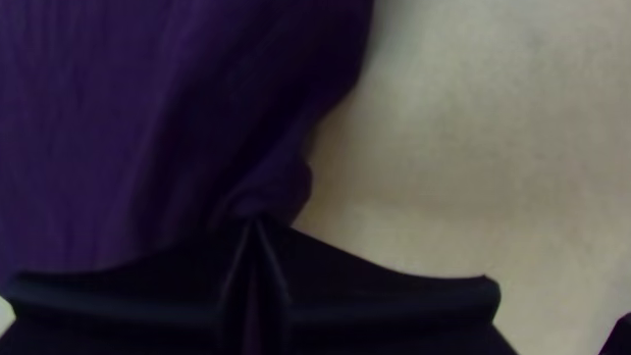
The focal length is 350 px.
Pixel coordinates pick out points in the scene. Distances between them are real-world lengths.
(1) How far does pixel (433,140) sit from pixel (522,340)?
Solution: approximately 95 mm
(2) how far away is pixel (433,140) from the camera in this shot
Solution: approximately 121 mm
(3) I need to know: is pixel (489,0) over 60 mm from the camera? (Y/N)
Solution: Y
